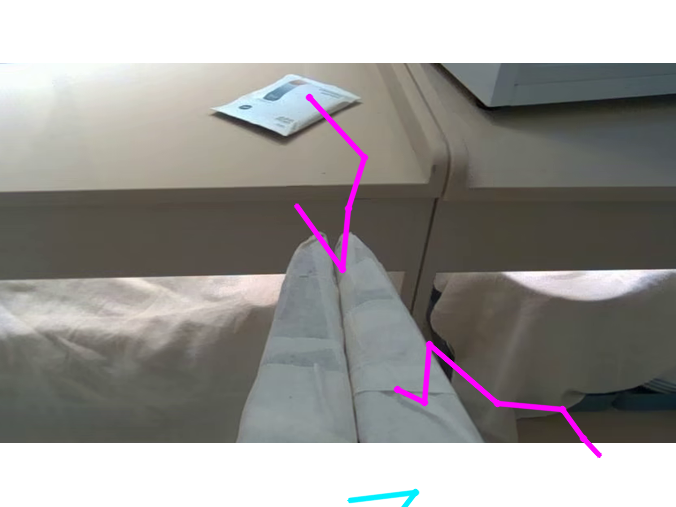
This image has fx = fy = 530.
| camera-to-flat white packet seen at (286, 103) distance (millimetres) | 554 |
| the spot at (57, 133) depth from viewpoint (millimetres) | 500 |
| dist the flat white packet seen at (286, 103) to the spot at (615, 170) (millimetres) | 312 |
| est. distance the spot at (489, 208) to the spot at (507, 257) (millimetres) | 67 |
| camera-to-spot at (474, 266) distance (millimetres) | 539 |
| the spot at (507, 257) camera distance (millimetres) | 532 |
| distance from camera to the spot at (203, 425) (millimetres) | 753 |
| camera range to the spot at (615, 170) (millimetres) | 503 |
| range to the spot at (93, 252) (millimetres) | 470 |
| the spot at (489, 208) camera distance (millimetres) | 490 |
